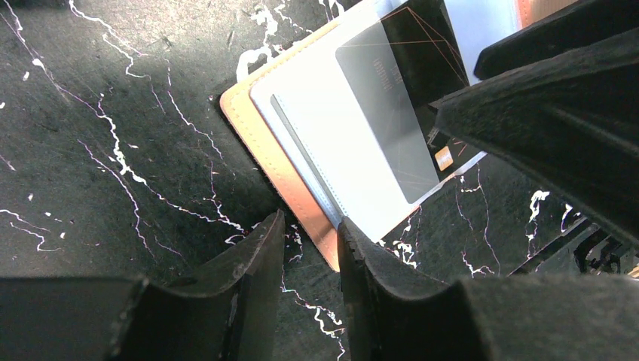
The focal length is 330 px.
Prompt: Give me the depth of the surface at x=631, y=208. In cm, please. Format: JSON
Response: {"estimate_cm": 9.2}

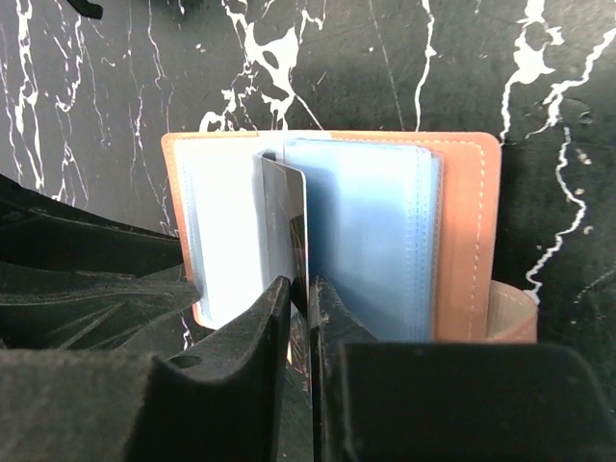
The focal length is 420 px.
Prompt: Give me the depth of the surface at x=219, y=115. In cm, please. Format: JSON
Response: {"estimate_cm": 18.9}

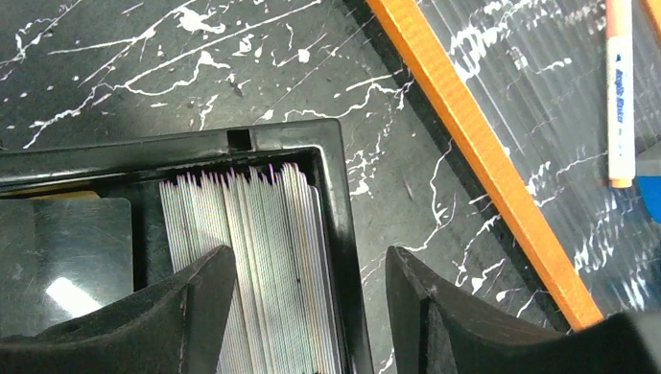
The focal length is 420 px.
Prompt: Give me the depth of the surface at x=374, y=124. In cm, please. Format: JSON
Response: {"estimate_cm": 23.1}

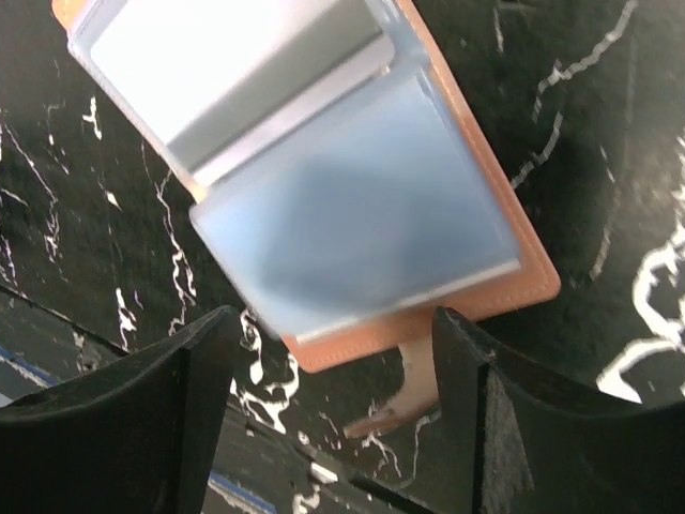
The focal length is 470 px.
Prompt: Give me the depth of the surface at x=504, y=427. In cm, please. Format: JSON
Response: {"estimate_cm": 7.8}

